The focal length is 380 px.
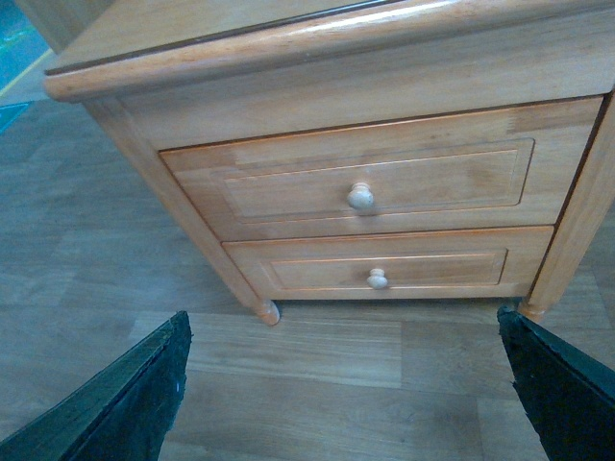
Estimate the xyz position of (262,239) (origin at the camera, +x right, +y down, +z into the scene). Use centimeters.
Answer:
(-5.5, 0.5, 46.1)

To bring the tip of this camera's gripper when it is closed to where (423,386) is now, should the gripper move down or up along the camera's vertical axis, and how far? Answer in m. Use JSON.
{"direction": "down", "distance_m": 0.196}

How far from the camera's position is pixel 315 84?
0.287 metres

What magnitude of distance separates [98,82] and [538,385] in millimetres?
337

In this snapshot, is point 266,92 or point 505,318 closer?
point 505,318

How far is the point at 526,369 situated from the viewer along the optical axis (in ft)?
0.293

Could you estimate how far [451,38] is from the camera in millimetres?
249

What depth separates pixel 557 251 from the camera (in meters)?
0.417

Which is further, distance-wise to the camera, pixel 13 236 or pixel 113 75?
pixel 13 236

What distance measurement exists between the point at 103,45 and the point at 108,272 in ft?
2.217

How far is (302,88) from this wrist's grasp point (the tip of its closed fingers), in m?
0.234

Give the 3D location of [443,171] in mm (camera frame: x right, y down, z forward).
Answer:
(121, -57, 342)

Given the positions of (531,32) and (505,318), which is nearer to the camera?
(505,318)

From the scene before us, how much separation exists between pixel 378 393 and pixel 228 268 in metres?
0.284

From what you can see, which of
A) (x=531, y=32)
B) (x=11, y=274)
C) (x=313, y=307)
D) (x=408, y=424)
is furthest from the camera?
(x=11, y=274)

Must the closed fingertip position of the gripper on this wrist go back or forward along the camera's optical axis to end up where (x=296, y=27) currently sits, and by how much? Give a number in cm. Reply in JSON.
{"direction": "forward", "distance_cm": 15.0}

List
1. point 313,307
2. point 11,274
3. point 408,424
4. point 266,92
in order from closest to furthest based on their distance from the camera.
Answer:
point 266,92 → point 408,424 → point 313,307 → point 11,274

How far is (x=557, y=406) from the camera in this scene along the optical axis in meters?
0.080

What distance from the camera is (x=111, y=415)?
0.066 m

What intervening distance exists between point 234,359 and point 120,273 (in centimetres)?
38.6

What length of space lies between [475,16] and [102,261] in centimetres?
91.1

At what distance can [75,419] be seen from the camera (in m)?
0.063

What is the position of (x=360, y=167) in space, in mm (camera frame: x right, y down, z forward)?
(48, -61, 347)

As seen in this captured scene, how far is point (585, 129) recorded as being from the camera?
0.970ft

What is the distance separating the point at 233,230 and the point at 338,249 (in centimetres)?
12.8

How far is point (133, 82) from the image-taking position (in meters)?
0.290

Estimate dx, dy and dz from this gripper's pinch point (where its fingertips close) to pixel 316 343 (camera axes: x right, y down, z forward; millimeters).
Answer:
(6, 157, 533)
